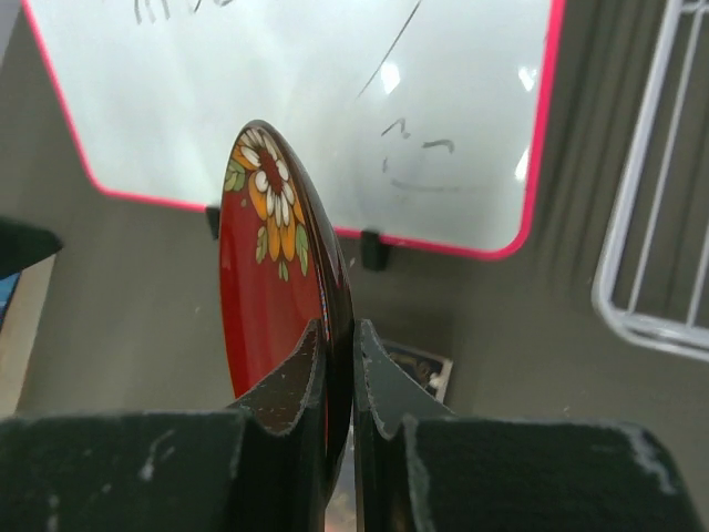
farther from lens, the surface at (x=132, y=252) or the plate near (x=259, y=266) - The surface at (x=132, y=252).
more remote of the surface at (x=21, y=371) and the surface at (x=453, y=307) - The surface at (x=21, y=371).
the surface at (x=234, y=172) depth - 20 centimetres.
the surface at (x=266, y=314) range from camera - 20 centimetres.
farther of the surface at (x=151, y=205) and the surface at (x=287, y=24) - The surface at (x=151, y=205).
